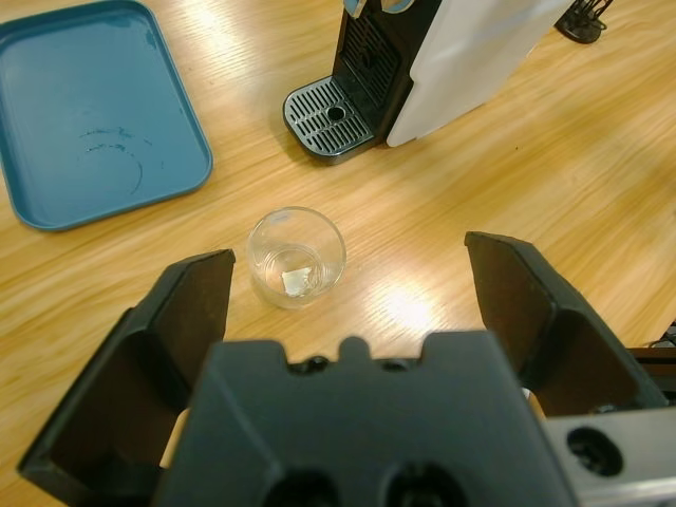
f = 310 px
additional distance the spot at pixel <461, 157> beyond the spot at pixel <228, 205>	0.08 m.
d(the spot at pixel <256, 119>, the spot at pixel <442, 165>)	0.22 m.
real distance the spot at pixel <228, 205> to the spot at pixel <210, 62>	0.17 m.
